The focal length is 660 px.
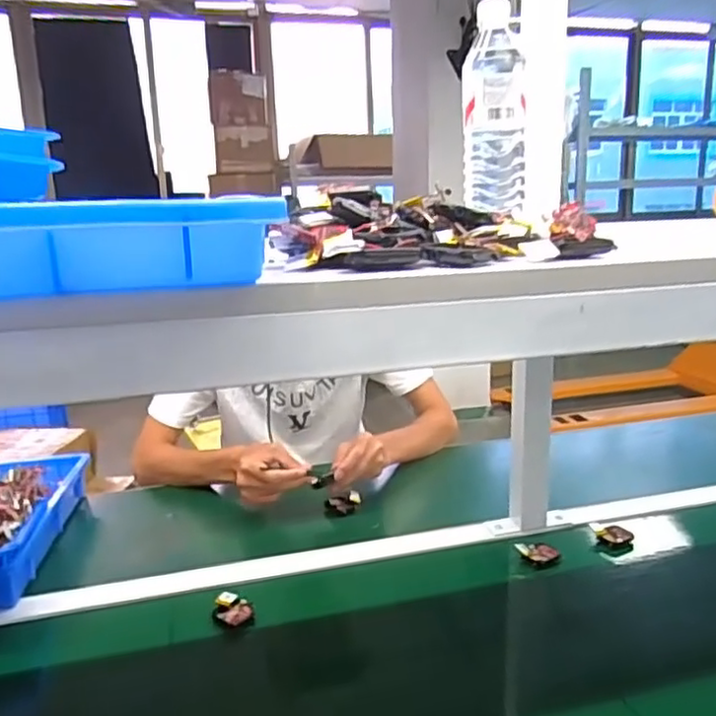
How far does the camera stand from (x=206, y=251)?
0.328m

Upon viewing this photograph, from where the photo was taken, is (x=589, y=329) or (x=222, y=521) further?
(x=222, y=521)

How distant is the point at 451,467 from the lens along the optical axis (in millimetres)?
1188

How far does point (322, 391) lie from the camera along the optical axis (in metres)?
1.201

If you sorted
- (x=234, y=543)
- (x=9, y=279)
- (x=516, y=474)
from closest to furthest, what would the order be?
1. (x=9, y=279)
2. (x=516, y=474)
3. (x=234, y=543)

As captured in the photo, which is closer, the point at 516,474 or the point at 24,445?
the point at 516,474

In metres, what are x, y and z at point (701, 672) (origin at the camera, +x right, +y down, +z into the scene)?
(0.490, 0.448, 0.935)

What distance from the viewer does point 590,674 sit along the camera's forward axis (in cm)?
97.8

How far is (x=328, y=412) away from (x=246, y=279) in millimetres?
888

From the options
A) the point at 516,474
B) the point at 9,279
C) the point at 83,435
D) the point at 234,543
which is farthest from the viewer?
the point at 83,435

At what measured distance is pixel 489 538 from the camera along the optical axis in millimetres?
906

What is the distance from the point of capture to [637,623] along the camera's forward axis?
0.956 metres

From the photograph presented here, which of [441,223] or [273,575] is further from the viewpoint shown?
[273,575]

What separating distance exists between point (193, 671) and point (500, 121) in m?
0.918

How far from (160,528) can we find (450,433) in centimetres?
51.3

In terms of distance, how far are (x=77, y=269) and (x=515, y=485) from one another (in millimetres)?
704

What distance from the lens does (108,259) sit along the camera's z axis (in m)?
0.317

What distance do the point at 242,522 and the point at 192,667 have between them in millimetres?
249

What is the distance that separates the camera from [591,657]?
0.970 m

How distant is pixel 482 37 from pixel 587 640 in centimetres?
82.4

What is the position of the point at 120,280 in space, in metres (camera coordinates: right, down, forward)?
(-0.115, -0.038, 0.324)

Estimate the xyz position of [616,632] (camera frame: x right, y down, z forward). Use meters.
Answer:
(0.377, 0.400, 0.957)

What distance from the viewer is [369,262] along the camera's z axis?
0.386m
